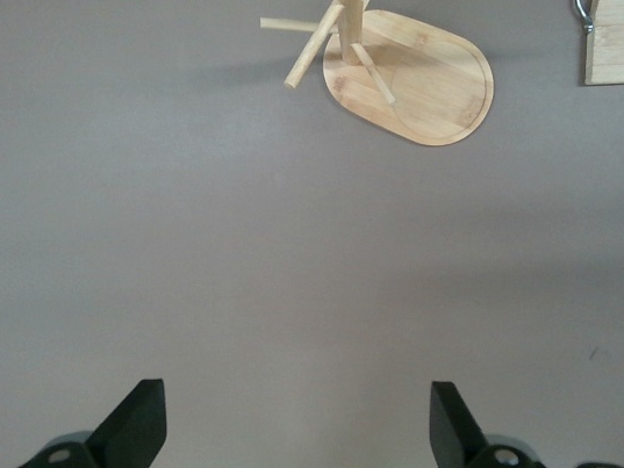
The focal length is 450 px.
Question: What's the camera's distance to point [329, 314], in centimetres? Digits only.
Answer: 63.3

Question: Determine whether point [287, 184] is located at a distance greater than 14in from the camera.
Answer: Yes.

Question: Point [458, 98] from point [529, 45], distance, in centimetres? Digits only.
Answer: 10.9

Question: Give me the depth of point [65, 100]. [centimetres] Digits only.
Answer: 62.1

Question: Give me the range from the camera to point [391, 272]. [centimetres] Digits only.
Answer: 61.5

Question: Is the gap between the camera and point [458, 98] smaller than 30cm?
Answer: No.

